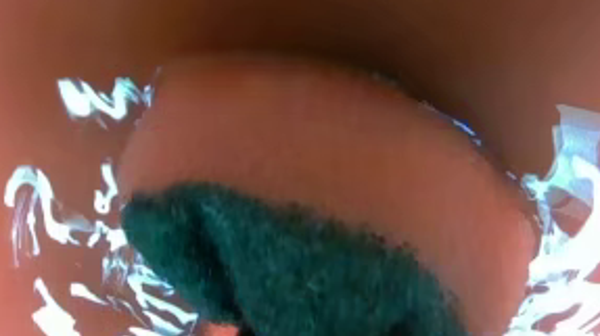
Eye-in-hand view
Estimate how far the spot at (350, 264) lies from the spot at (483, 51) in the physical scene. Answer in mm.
29mm
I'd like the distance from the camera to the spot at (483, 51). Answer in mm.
79mm
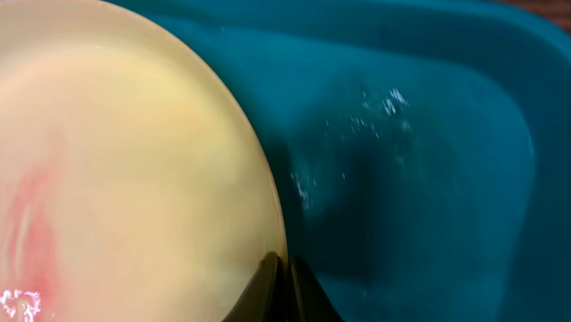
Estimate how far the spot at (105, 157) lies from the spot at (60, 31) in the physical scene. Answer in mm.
56mm
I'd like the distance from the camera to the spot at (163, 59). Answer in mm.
113mm
